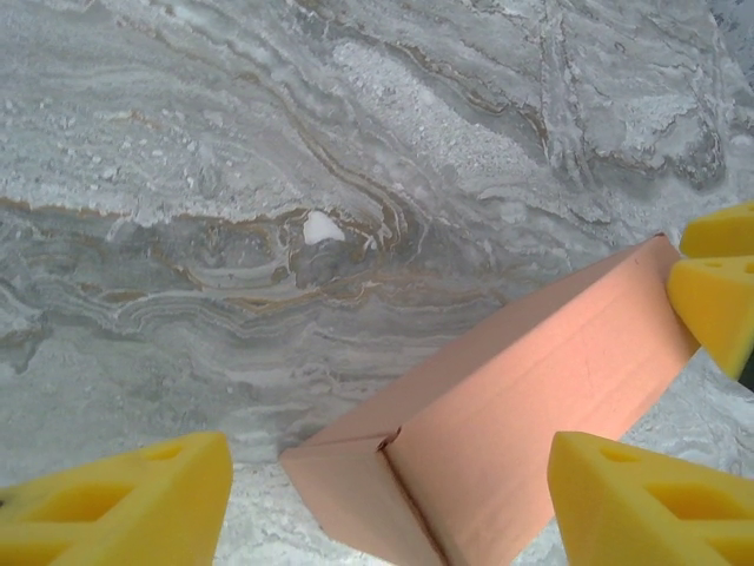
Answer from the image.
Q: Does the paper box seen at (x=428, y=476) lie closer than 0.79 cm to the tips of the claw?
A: nope
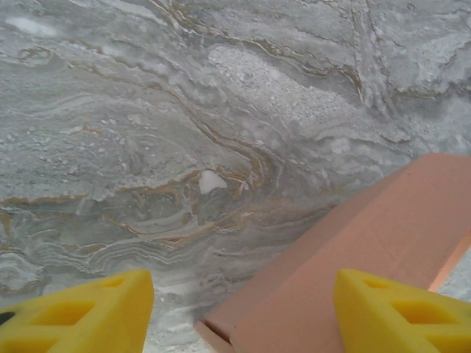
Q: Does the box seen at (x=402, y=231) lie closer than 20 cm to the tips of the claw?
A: yep
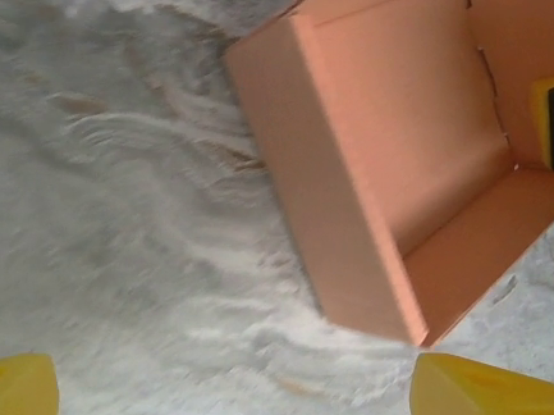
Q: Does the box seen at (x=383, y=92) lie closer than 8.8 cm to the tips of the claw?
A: nope
